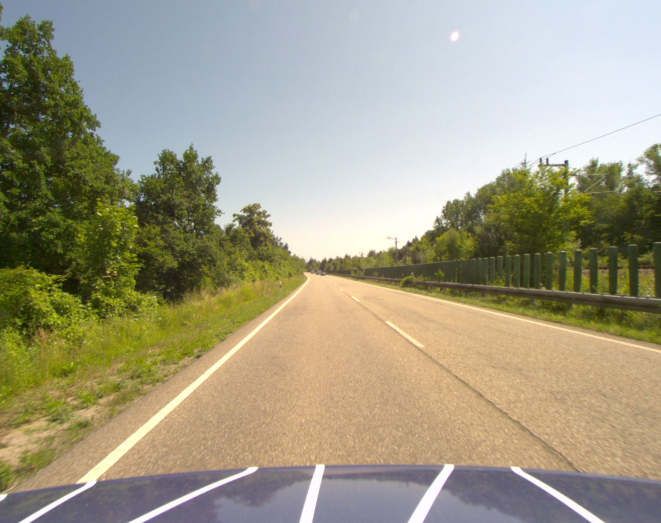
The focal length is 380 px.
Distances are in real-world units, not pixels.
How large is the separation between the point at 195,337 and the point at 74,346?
10.2 feet

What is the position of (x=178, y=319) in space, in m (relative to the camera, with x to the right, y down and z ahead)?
(-4.71, 1.79, 11.58)

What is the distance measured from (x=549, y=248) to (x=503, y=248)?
299 centimetres

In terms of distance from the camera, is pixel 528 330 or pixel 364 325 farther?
pixel 364 325

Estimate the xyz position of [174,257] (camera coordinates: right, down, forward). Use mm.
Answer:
(-15795, -322, 38133)

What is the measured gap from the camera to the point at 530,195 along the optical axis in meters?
19.3

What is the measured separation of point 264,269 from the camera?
3933 cm

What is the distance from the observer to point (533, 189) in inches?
754

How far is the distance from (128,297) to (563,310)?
1336 cm

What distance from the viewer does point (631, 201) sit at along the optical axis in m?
53.9

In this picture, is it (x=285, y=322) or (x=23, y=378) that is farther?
(x=285, y=322)

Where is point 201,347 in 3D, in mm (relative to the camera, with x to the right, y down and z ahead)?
(-2940, 1961, 8555)

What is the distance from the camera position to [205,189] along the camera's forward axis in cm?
4034

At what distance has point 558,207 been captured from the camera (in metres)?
19.4

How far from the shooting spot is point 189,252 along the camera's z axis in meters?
35.1

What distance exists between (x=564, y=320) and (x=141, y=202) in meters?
35.8

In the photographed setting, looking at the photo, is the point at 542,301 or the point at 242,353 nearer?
the point at 242,353

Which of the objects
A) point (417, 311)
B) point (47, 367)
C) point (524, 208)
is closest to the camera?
point (47, 367)

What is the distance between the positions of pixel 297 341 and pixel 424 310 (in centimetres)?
712

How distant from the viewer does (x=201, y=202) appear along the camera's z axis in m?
38.1

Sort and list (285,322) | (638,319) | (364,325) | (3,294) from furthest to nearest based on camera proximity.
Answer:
(285,322) > (364,325) > (638,319) > (3,294)

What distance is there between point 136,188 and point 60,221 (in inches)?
656

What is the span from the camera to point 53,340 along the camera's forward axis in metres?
7.14
